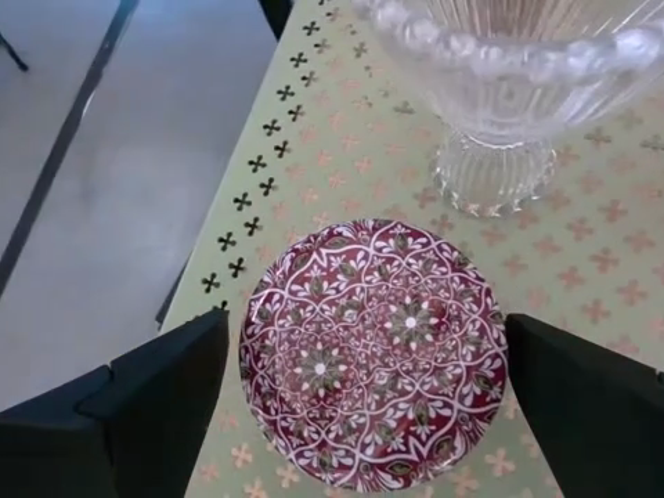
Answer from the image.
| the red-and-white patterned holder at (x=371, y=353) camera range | 0.10 m |
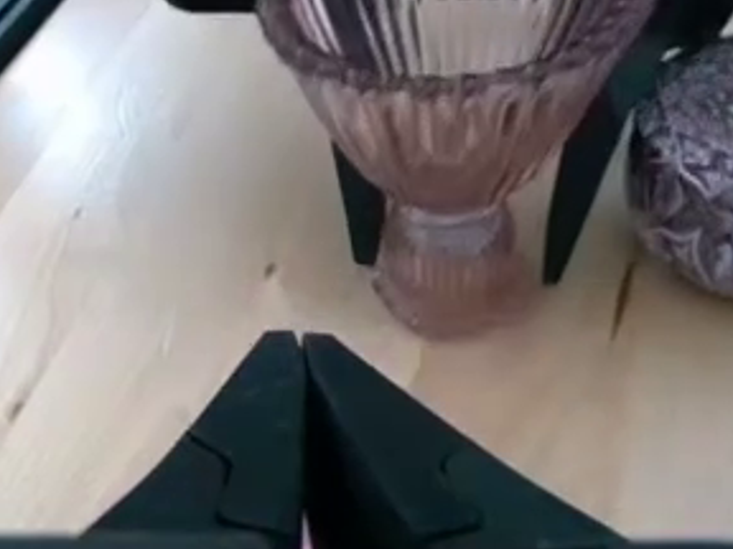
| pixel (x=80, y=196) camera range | 0.25 m |
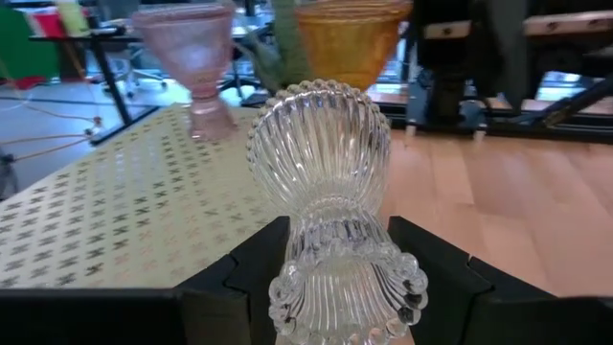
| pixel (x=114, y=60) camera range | 3.09 m |
